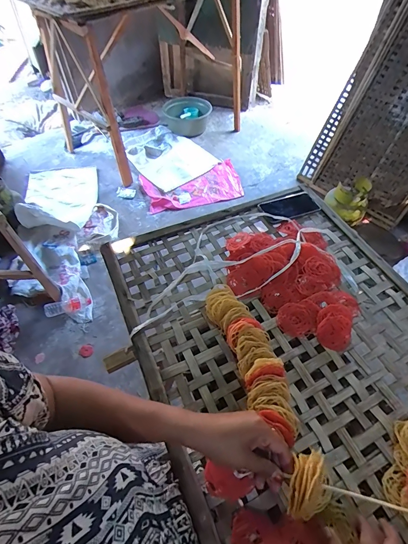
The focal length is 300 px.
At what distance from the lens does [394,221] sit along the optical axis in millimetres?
2044

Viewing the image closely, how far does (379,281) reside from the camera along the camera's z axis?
68.3cm

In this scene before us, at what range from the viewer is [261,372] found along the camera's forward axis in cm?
49.7

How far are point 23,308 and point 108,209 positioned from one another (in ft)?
3.08

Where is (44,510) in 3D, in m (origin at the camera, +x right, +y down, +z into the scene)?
(-0.114, 0.170, 0.217)

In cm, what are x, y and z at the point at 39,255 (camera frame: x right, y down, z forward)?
(-109.1, -11.0, 201.7)

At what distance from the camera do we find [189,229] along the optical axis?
76.4cm

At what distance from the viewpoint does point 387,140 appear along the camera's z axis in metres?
1.96

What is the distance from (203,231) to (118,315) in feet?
3.79

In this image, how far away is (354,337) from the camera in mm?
596

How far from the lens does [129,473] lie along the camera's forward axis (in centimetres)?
30.8

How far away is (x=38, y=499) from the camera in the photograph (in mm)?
223

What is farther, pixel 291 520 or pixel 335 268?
pixel 335 268

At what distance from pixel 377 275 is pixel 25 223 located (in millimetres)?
2305

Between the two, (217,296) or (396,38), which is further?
(396,38)

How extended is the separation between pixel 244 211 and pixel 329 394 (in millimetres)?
484

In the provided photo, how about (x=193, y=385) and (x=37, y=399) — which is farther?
(x=193, y=385)

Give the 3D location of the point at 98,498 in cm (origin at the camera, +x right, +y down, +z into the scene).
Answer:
(-9.2, 19.6, 26.4)

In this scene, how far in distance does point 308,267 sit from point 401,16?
6.990 ft

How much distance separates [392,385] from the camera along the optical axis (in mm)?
539

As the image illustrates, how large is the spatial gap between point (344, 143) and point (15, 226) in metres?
2.44

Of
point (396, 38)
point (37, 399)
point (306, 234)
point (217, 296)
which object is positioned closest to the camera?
point (37, 399)

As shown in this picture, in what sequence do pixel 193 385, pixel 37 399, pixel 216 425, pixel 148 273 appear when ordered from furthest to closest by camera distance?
1. pixel 148 273
2. pixel 193 385
3. pixel 216 425
4. pixel 37 399
